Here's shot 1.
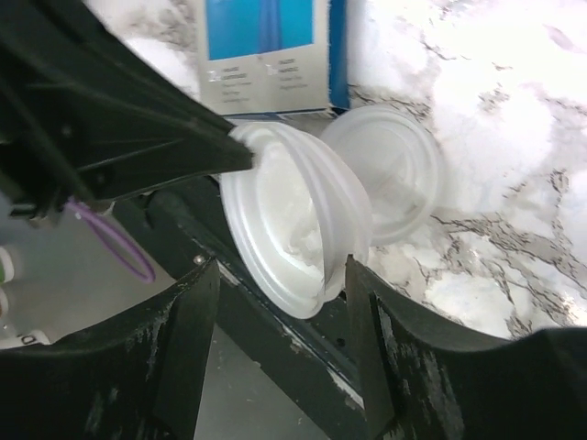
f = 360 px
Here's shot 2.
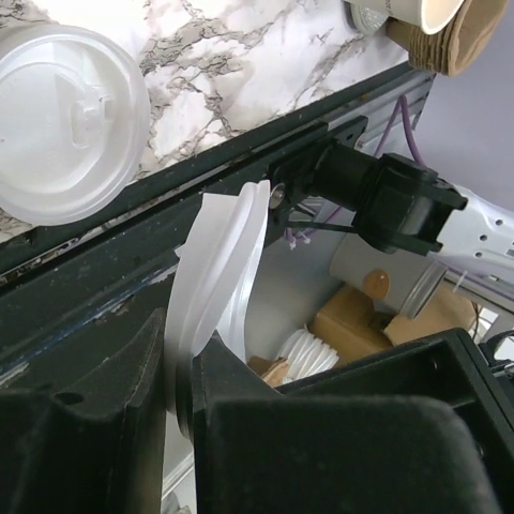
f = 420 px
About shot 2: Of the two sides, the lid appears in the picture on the left.
